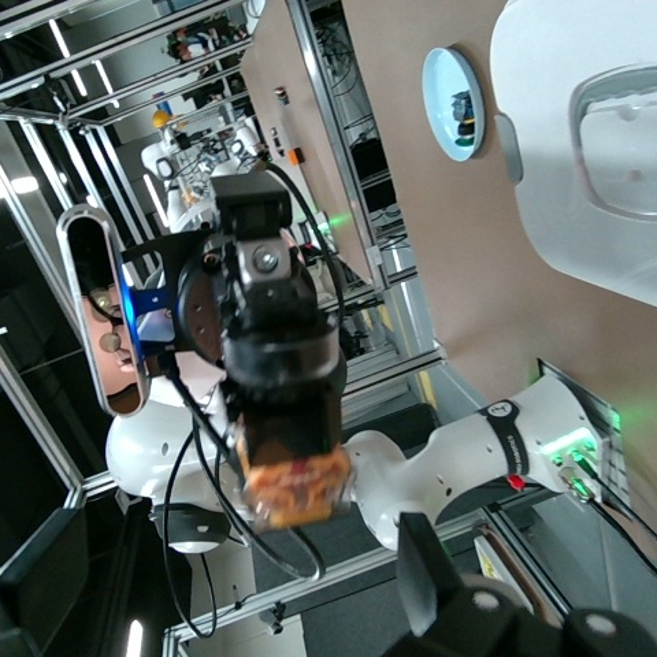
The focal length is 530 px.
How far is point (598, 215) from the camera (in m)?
0.40
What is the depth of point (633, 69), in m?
0.32
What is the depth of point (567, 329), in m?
0.81
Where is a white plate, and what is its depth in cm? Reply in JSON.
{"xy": [446, 75], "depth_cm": 83.5}
